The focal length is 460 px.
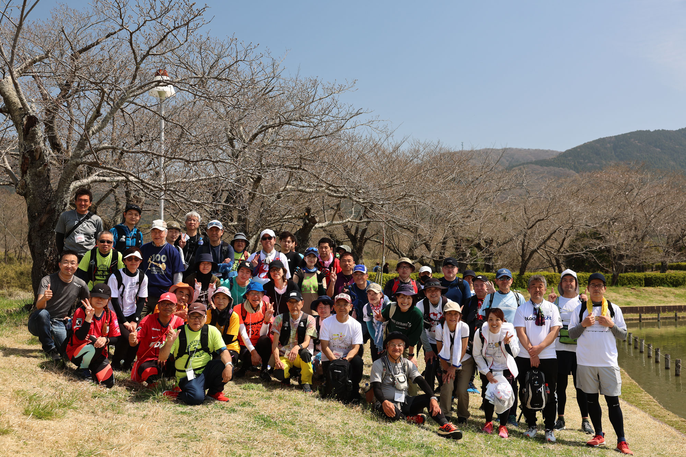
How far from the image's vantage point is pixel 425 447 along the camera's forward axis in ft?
14.9

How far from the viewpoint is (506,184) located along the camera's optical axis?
20562mm

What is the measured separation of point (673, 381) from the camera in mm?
12133

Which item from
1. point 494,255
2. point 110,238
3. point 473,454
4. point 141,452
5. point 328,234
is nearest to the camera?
point 141,452

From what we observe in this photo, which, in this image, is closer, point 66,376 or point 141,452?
point 141,452

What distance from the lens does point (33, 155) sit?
25.3 feet

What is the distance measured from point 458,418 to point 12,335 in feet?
20.8

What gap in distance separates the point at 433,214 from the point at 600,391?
976cm

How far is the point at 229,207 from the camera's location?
393 inches

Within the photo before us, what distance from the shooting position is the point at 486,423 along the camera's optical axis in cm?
542

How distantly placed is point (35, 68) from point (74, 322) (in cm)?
536

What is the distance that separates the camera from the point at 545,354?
558 centimetres

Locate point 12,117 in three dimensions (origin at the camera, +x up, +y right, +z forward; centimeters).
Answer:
(186, -553, 773)

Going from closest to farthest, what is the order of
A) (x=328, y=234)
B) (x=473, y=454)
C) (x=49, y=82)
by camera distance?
(x=473, y=454), (x=49, y=82), (x=328, y=234)

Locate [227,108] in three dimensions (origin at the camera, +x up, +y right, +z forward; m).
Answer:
(2.38, -2.29, 9.19)

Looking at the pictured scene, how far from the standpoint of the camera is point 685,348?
52.4 ft

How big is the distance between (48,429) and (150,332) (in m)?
1.62

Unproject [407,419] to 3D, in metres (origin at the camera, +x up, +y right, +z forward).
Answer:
(-2.19, 0.75, 5.30)

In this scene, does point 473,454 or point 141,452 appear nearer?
point 141,452

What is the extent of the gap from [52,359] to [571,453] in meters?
6.07

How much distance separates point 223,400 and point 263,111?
7.05 meters

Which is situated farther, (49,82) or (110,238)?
(49,82)

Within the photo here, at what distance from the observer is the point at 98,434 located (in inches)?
154
